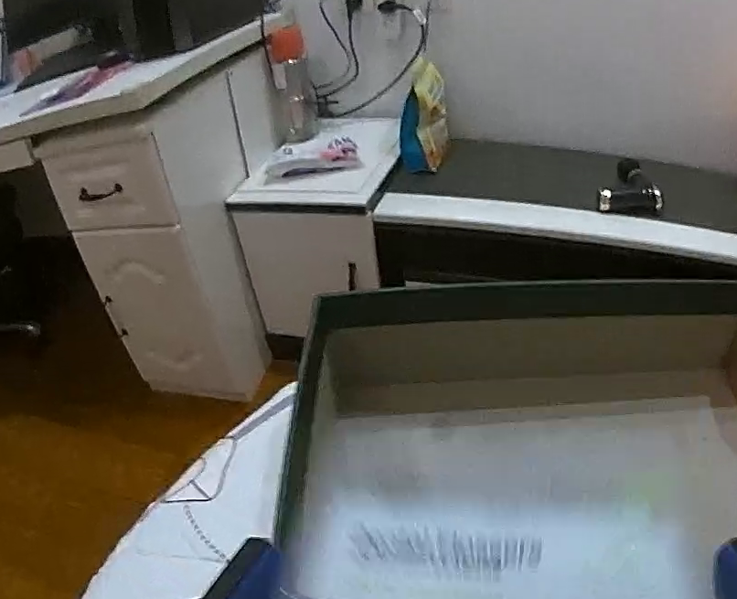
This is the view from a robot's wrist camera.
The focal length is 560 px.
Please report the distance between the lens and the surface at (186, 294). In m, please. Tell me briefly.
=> Somewhere near 1.074 meters.
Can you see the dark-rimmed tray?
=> yes
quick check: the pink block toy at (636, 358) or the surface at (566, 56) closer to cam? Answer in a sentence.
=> I'd need a view that shows the pink block toy, and this one doesn't.
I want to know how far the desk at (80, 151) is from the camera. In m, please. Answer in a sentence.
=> It's roughly 0.902 meters from the lens.
